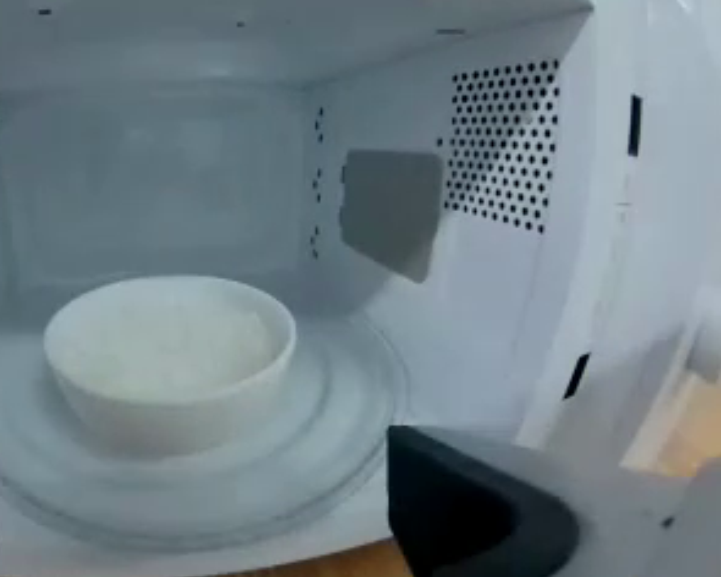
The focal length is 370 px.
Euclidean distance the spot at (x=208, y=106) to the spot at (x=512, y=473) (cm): 30.9
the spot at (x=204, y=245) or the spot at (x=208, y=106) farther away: spot at (x=204, y=245)
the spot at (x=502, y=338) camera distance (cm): 17.5
